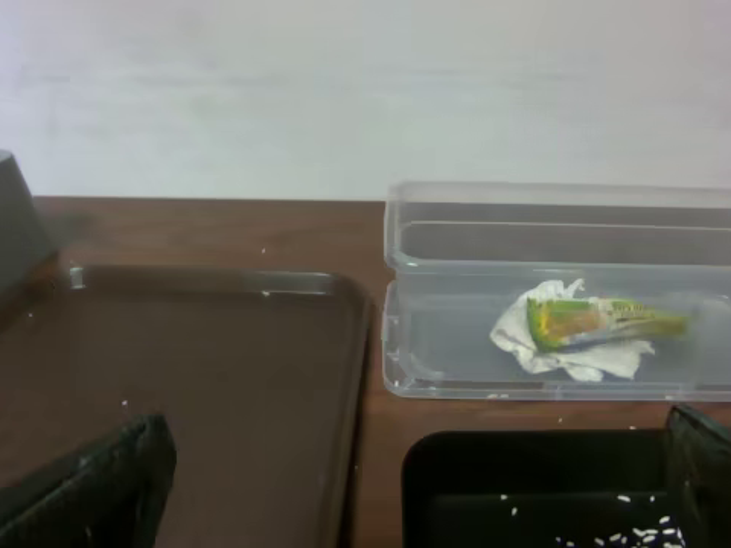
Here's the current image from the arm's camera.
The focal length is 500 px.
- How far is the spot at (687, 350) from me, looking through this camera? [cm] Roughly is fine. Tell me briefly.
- Looking through the camera, the spot at (687, 350) is about 36 cm away.
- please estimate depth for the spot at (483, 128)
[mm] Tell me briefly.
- The distance between the lens and the spot at (483, 128) is 566 mm.
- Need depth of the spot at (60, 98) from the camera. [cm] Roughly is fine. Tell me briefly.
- Along the camera's viewing axis, the spot at (60, 98) is 59 cm out.
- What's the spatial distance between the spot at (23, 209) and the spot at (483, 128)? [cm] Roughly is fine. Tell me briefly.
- The distance from the spot at (23, 209) to the spot at (483, 128) is 47 cm.
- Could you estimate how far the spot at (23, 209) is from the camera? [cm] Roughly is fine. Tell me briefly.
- From the lens, the spot at (23, 209) is about 48 cm away.
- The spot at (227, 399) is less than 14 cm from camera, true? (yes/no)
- No
